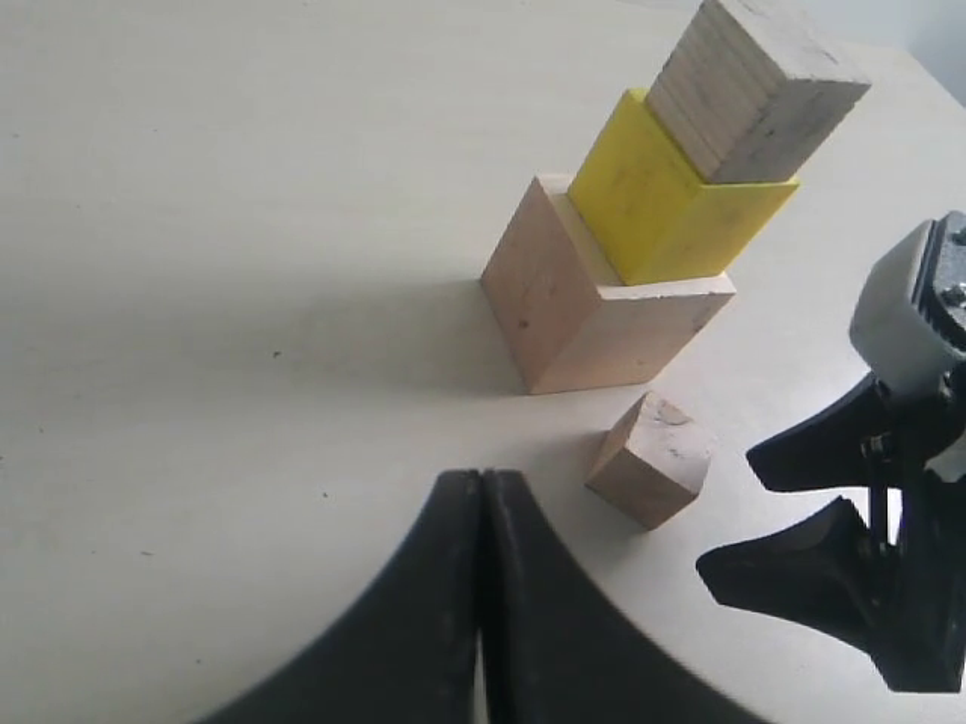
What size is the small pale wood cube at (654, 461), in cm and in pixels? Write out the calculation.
True size ~ 5.4 cm
Endpoints: (620, 509), (688, 416)
Apparent size = sqrt((688 - 620)**2 + (509 - 416)**2) = 115 px
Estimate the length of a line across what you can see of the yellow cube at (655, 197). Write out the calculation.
True size ~ 8.1 cm
Endpoints: (587, 158), (742, 249)
Apparent size = sqrt((742 - 587)**2 + (249 - 158)**2) = 180 px
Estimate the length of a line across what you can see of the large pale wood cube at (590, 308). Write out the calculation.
True size ~ 10.7 cm
Endpoints: (496, 249), (669, 359)
Apparent size = sqrt((669 - 496)**2 + (359 - 249)**2) = 205 px
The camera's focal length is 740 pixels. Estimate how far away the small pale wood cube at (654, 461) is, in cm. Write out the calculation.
Distance from the camera = focal length * true size / apparent size = 740 * 5.4 / 115 = 34.7 cm
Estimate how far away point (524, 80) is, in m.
0.557
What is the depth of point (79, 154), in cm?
36.5
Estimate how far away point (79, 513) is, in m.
0.268
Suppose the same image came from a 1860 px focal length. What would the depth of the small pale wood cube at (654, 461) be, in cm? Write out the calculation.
Distance from the camera = focal length * true size / apparent size = 1860 * 5.4 / 115 = 87.3 cm
